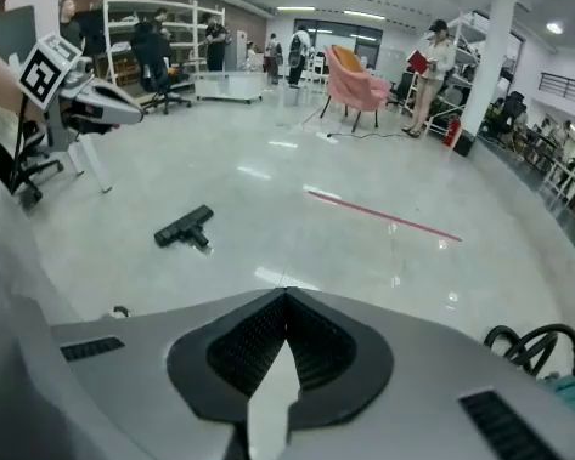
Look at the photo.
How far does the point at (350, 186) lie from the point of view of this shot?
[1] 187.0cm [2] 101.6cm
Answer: 2
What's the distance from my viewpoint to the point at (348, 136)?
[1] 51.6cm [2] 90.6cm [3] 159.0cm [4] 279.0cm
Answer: 3
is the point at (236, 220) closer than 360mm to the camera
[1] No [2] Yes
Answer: 1
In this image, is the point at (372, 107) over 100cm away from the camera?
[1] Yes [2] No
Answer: 1
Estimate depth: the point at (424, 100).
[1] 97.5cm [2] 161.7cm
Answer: 2
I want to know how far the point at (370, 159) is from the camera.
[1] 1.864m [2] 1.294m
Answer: 2
